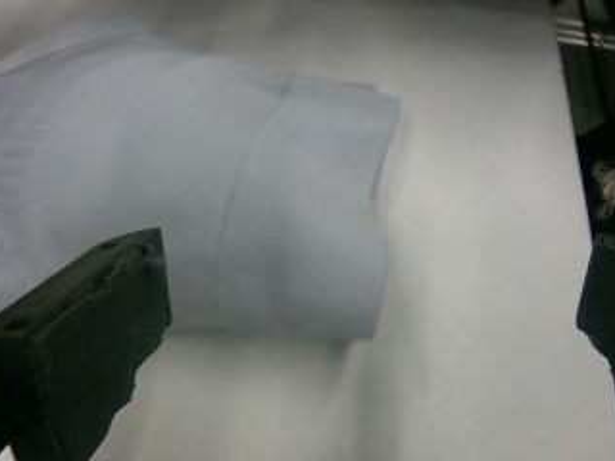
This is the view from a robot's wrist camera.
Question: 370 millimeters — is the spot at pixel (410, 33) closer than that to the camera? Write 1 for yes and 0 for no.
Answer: 1

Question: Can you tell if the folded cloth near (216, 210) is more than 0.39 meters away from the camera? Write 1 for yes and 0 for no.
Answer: 0

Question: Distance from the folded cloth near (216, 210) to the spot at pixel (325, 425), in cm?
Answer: Around 10.2 centimeters.

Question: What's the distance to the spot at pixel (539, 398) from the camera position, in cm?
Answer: Around 16.8 centimeters.

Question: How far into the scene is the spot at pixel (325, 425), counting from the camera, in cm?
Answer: Around 16.8 centimeters.

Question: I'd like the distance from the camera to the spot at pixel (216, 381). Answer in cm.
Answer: Around 17.8 centimeters.

